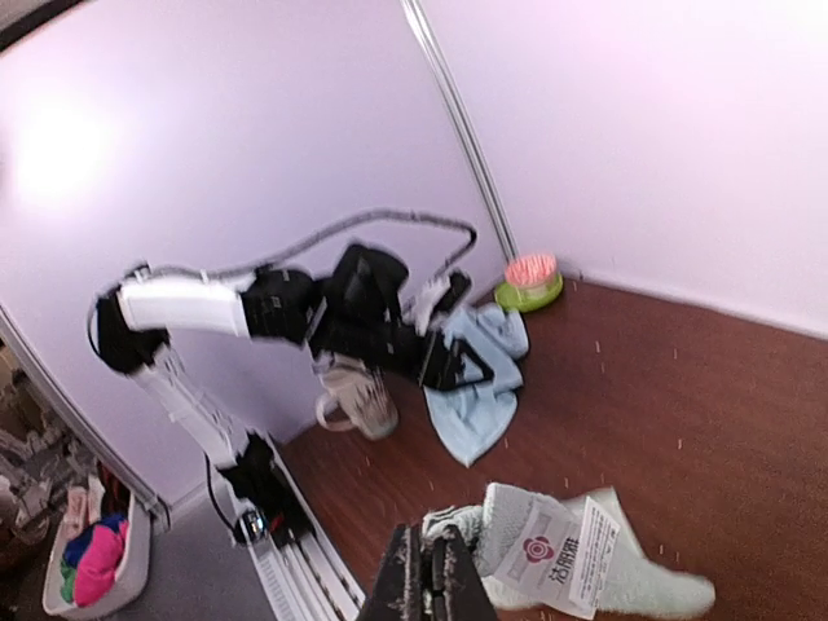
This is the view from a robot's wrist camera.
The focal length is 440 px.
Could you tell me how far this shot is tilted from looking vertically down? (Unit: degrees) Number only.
63
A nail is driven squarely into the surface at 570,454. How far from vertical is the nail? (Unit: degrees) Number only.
0
